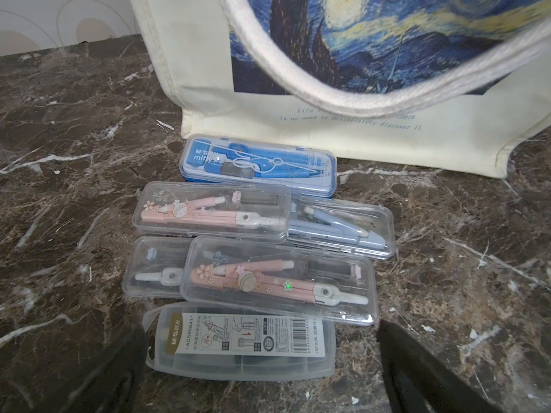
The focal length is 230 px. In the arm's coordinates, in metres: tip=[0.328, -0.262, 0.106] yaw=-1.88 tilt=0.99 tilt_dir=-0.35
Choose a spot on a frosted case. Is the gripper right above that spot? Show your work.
Frosted case: pixel (241, 343)
Going straight down, the gripper lands at: (256, 341)
Offset right in the picture ~ -0.010 m
Offset up in the picture ~ -0.001 m
Picture right, in the arm's axes = (cos(yaw), sin(yaw)) = (cos(-1.88), sin(-1.88)) = (-0.304, -0.953)
Picture up, in the arm's axes = (-sin(yaw), cos(yaw)) = (0.953, -0.304)
Move = offset right * picture right + offset up * picture up = -0.010 * (-0.304, -0.953) + (-0.001) * (0.953, -0.304) = (0.002, 0.010) m
New position = tip + move = (0.328, -0.262) + (0.002, 0.010) = (0.330, -0.252) m
Length of the move = sqrt(0.002**2 + 0.010**2) = 0.010 m
Lined up (within 0.02 m)? 0.010 < 0.02, so yes
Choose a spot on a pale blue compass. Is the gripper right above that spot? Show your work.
Pale blue compass: pixel (341, 225)
Going straight down, the gripper lands at: (256, 341)
Offset right in the picture ~ 0.077 m
Offset up in the picture ~ 0.087 m
Picture right, in the arm's axes = (cos(yaw), sin(yaw)) = (cos(-1.88), sin(-1.88)) = (-0.304, -0.953)
Picture up, in the arm's axes = (-sin(yaw), cos(yaw)) = (0.953, -0.304)
Move = offset right * picture right + offset up * picture up = 0.077 * (-0.304, -0.953) + 0.087 * (0.953, -0.304) = (0.060, -0.100) m
New position = tip + move = (0.328, -0.262) + (0.060, -0.100) = (0.388, -0.362) m
Length of the move = sqrt(0.060**2 + (-0.100)**2) = 0.117 m
Lined up (within 0.02 m)? 0.117 >= 0.02, so no
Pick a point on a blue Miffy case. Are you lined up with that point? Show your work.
Blue Miffy case: pixel (257, 164)
Going straight down, the gripper lands at: (256, 341)
Offset right in the picture ~ 0.000 m
Offset up in the picture ~ 0.147 m
Picture right, in the arm's axes = (cos(yaw), sin(yaw)) = (cos(-1.88), sin(-1.88)) = (-0.304, -0.953)
Picture up, in the arm's axes = (-sin(yaw), cos(yaw)) = (0.953, -0.304)
Move = offset right * picture right + offset up * picture up = 0.000 * (-0.304, -0.953) + 0.147 * (0.953, -0.304) = (0.140, -0.045) m
New position = tip + move = (0.328, -0.262) + (0.140, -0.045) = (0.468, -0.307) m
Length of the move = sqrt(0.140**2 + (-0.045)**2) = 0.147 m
Lined up (within 0.02 m)? 0.147 >= 0.02, so no
